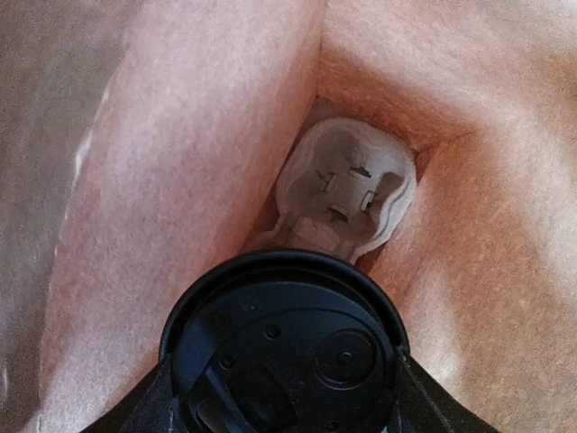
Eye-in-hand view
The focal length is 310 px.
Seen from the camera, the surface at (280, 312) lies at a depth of 3.2 in.
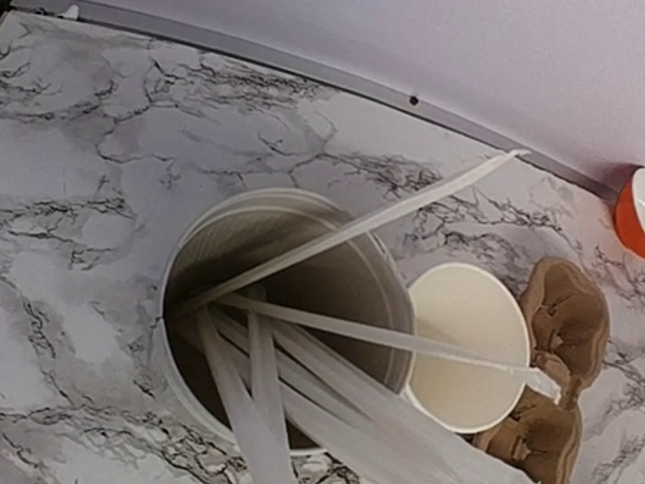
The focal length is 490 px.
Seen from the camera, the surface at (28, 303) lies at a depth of 11.0 in.
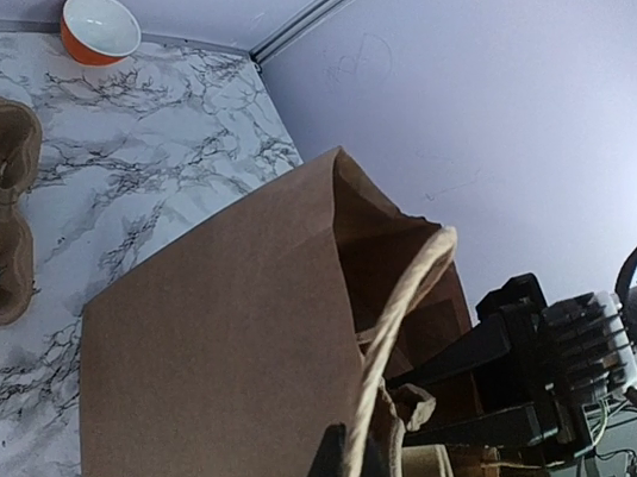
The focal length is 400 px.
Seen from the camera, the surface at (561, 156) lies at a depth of 24.1 in.
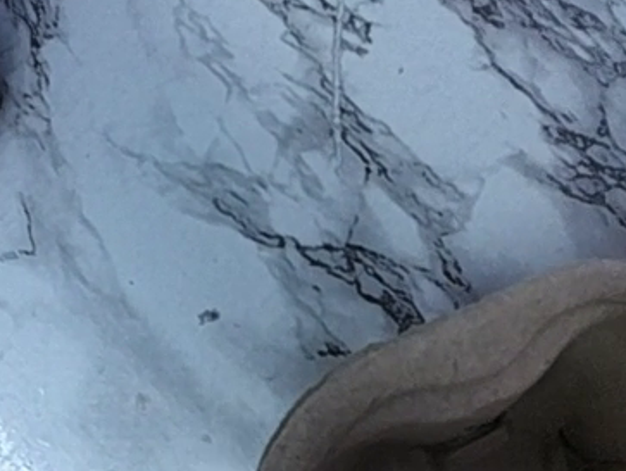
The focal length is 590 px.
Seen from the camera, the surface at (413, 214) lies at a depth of 6.0 in.
